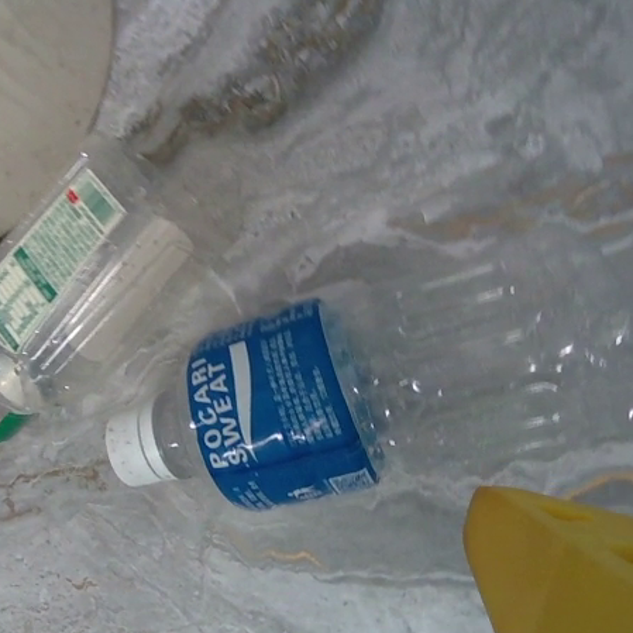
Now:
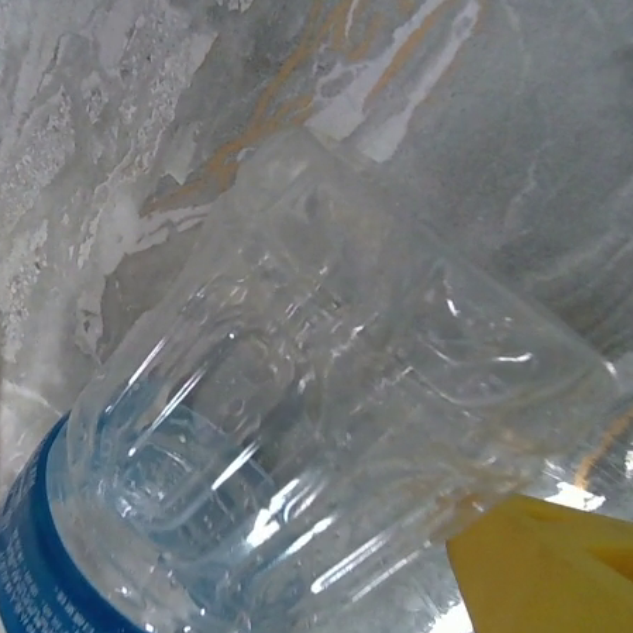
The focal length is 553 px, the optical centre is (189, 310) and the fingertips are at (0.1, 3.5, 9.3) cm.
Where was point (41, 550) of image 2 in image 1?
[320, 342]
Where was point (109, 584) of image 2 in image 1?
[345, 376]
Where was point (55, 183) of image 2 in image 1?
[341, 176]
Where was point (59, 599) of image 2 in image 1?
[314, 373]
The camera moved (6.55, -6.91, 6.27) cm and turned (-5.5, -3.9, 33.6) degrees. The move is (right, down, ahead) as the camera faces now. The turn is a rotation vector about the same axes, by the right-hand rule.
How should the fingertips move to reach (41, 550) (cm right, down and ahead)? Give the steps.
Same point in image 1: (320, 342)
Lens distortion: small
Corrected for the turn = (320, 342) rotated by (5.5, 3.9, -33.6) degrees = (340, 201)
Disparity in y = 201 - 550 = -349 px
Pixels from centre = 201 - 310 = -109 px
Depth = (focal length * move down - pixels from centre * move ahead) / disparity = (553 * (-6.91) - (-109) * 6.27) / (-349) = (-3821.23 - (-683.43)) / (-349) = -3137.8 / (-349) = 9.0 cm
Right of the camera = (x - centre x) * depth / focal length = (41 - 189) * 9.0 / 553 = -2.4 cm
Down from the camera = (y - centre y) * depth / focal length = (550 - 310) * 9.0 / 553 = 3.9 cm
From the fingertips = (right, down, depth) - fingertips = (-2.4, 3.9, 9.0) - (0.1, 3.5, 9.3) = (-2.5, 0.4, -0.3) cm
Between the fingers? maybe
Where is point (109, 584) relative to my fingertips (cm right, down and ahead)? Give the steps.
Same point in image 1: (345, 376)
Lens distortion: small
Corrected for the turn = (345, 376) rotated by (5.5, 3.9, -33.6) degrees = (380, 216)
Disparity in y = 216 - 584 = -368 px
Pixels from centre = 216 - 310 = -94 px
Depth = (focal length * move down - pixels from centre * move ahead) / disparity = (553 * (-6.91) - (-94) * 6.27) / (-368) = (-3821.23 - (-589.38)) / (-368) = -3231.85 / (-368) = 8.8 cm
Right of the camera = (x - centre x) * depth / focal length = (109 - 189) * 8.8 / 553 = -1.3 cm
Down from the camera = (y - centre y) * depth / focal length = (584 - 310) * 8.8 / 553 = 4.4 cm
From the fingertips = (right, down, depth) - fingertips = (-1.3, 4.4, 8.8) - (0.1, 3.5, 9.3) = (-1.4, 0.9, -0.5) cm
Between the fingers? yes
